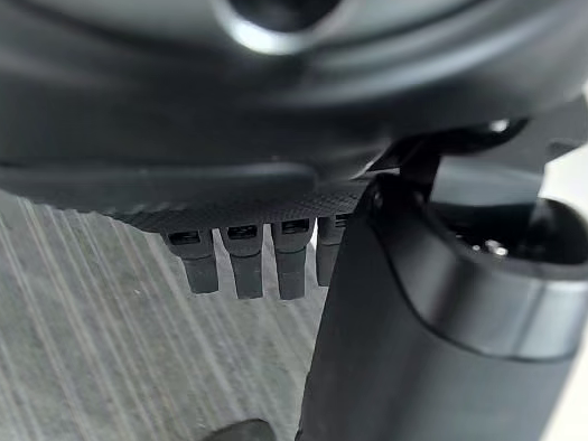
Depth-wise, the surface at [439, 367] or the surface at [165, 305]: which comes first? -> The surface at [439, 367].
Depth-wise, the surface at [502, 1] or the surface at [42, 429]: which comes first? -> The surface at [502, 1].
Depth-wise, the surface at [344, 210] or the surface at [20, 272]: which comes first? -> The surface at [344, 210].
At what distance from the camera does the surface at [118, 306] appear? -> Approximately 580 millimetres.
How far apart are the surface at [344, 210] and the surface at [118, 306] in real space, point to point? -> Approximately 595 millimetres.
